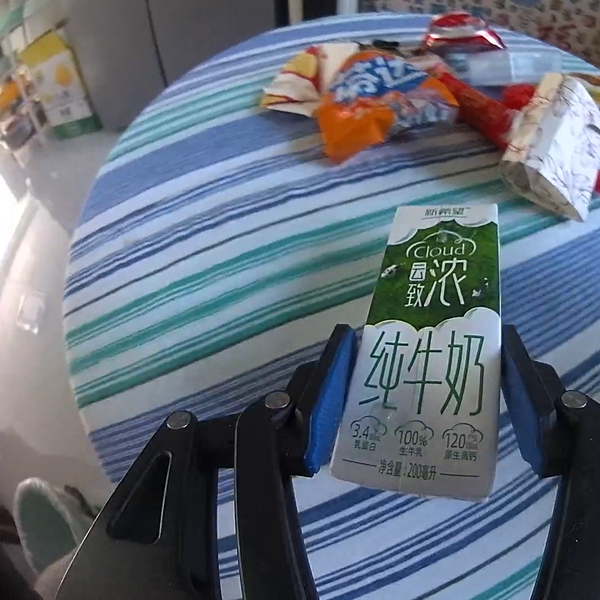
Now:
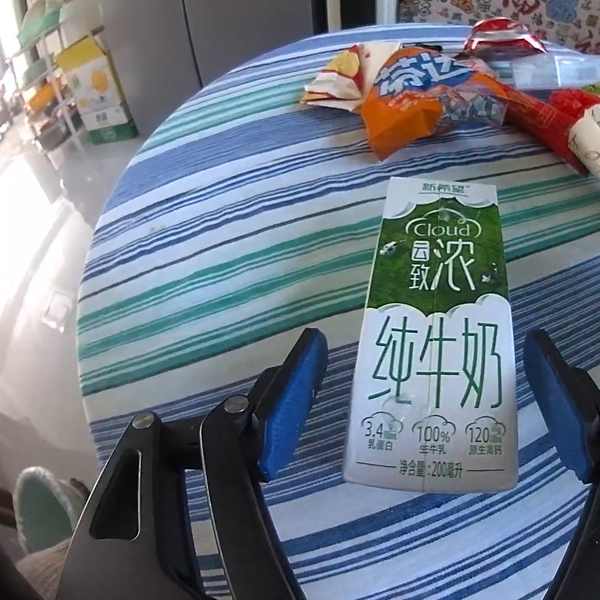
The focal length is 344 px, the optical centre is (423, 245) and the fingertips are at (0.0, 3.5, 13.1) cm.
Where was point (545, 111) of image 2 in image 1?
[496, 109]
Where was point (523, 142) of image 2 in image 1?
[474, 141]
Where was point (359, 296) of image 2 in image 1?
[321, 300]
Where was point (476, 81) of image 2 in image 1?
[427, 86]
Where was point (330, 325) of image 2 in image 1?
[297, 328]
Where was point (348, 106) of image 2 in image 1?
[305, 109]
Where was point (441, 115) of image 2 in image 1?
[393, 123]
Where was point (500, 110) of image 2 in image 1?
[450, 115]
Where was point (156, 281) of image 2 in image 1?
[136, 293]
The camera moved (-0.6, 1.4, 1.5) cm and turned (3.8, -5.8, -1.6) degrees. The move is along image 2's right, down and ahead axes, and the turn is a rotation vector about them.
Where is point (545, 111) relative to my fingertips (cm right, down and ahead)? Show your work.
Match in image 1: (496, 109)
Lens distortion: too large to triangulate
Depth by eye ~ 22.7 cm
Right of the camera ~ 8.9 cm
Down from the camera ~ -9.7 cm
Offset = (right, down, depth) - fingertips = (8.9, -9.7, 22.7) - (0.0, 3.5, 13.1) = (8.9, -13.2, 9.6) cm
Between the fingers? no
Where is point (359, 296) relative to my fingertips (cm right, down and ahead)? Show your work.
Match in image 1: (321, 300)
Lens distortion: small
With the camera's turn undone = (321, 300) rotated by (-3.8, 5.8, 1.6) degrees = (355, 320)
Shift in y = 320 - 296 = 24 px
Pixels from centre = 320 - 245 = 75 px
Depth = (focal length * move down - pixels from centre * move ahead) / shift = (344 * 1.4 - 75 * 1.5) / 24 = (481.6 - 112.5) / 24 = 369.1 / 24 = 15.4 cm
Right of the camera = (x - centre x) * depth / focal length = (359 - 423) * 15.4 / 344 = -2.9 cm
Down from the camera = (y - centre y) * depth / focal length = (296 - 245) * 15.4 / 344 = 2.3 cm
Offset = (right, down, depth) - fingertips = (-2.9, 2.3, 15.4) - (0.0, 3.5, 13.1) = (-2.9, -1.2, 2.3) cm
Between the fingers? no
